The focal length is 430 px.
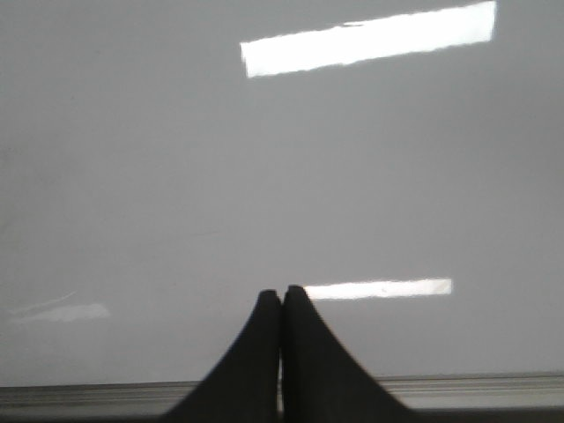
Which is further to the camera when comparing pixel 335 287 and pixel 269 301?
pixel 335 287

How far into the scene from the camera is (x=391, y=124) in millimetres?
267

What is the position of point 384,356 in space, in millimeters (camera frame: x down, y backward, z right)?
(88, -248, 57)

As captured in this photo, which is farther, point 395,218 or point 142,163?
point 142,163

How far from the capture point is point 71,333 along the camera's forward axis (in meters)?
0.277

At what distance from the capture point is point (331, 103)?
0.901 ft

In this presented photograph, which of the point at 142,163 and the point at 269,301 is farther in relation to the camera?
the point at 142,163

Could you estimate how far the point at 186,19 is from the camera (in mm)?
294

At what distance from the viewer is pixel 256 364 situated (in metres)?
0.078

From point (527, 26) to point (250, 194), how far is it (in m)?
0.194

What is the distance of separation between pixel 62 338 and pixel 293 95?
215mm

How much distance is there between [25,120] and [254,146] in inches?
6.69

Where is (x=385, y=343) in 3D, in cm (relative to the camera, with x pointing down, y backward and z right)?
(8.1, -24.9, 5.8)

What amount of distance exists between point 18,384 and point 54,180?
0.134m

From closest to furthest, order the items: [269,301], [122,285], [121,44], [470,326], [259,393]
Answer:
[259,393] < [269,301] < [470,326] < [122,285] < [121,44]

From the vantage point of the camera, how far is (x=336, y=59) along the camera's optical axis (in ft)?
0.903

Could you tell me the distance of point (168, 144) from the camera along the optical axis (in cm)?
29.0

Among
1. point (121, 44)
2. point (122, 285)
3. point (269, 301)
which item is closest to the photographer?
point (269, 301)

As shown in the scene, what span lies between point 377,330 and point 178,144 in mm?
172

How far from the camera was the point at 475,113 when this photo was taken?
26.0cm

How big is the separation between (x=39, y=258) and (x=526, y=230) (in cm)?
30.6

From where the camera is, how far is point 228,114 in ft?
0.936

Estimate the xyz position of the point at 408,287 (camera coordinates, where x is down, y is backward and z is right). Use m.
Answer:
(0.050, -0.253, 0.072)
